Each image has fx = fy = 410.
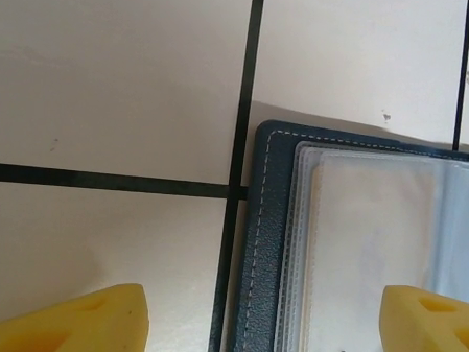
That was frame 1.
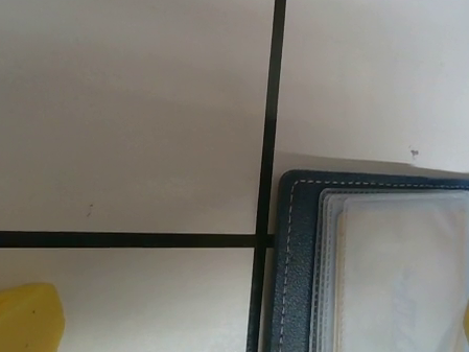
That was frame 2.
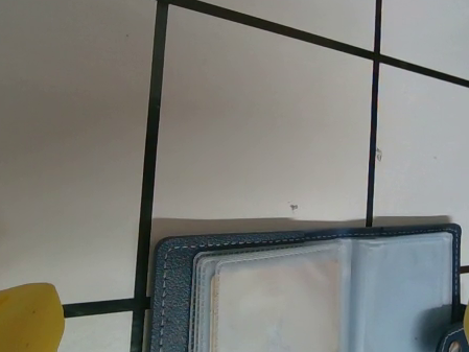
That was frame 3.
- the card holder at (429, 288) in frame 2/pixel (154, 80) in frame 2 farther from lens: the card holder at (429, 288) in frame 2
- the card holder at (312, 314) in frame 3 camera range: 15 cm
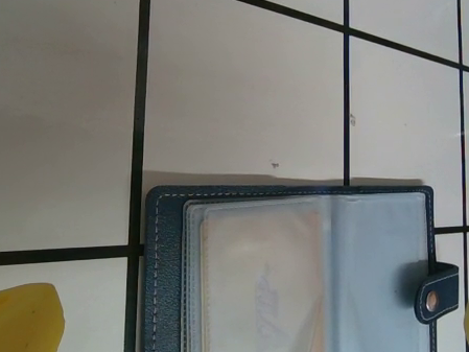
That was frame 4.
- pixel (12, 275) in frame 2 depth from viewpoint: 10 cm
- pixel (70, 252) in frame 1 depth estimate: 10 cm
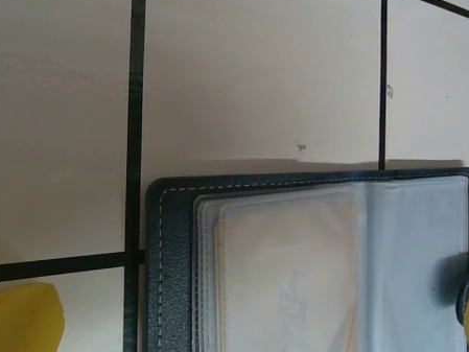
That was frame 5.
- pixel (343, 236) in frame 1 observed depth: 13 cm
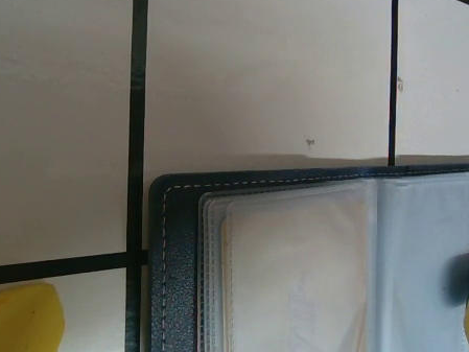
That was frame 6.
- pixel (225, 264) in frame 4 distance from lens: 15 cm
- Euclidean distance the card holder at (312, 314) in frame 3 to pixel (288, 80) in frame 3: 9 cm
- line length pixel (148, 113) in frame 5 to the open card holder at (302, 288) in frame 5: 7 cm
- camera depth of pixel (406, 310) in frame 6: 15 cm
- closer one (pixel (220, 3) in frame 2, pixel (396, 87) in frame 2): pixel (220, 3) in frame 2
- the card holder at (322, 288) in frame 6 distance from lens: 13 cm
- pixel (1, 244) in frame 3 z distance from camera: 12 cm
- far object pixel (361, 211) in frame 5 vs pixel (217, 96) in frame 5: pixel (361, 211) in frame 5
